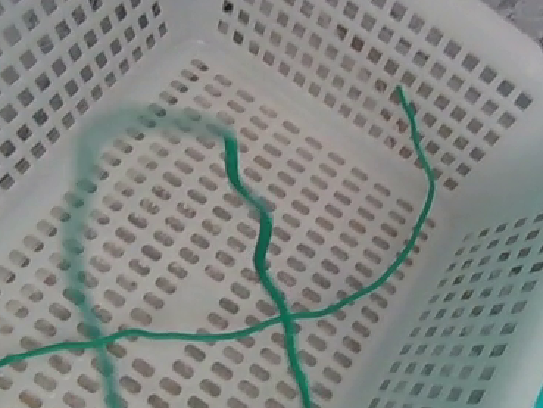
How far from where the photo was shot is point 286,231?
1.031ft

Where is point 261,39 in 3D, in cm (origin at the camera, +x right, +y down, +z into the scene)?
(-0.5, -9.1, 33.2)

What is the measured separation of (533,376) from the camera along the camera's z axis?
198 mm

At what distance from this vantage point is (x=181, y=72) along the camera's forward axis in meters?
0.341

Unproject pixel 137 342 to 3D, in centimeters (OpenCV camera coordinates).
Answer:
(-6.4, 6.7, 28.4)

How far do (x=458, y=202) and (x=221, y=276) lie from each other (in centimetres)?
13.8

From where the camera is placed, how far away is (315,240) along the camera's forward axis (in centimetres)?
31.5

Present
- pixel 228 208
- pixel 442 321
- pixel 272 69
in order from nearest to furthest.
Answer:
pixel 442 321 < pixel 228 208 < pixel 272 69

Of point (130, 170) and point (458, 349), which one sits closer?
point (458, 349)

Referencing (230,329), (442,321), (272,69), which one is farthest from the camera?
(272,69)

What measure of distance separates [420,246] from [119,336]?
16.5 cm

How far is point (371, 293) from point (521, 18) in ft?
0.598

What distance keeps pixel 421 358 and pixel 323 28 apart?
0.174 metres

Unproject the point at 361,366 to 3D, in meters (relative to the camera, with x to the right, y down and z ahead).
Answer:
(0.046, 0.084, 0.292)

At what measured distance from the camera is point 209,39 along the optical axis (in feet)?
1.136

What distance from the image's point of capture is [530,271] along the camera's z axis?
0.763ft

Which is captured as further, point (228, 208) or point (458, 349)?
point (228, 208)

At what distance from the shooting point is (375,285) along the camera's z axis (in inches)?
12.10

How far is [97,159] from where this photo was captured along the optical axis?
31.6 centimetres

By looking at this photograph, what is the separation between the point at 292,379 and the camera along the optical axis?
286 millimetres

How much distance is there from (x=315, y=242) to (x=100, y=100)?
0.134 meters

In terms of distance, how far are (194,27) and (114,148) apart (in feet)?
0.274

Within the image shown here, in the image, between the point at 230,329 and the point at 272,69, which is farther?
the point at 272,69
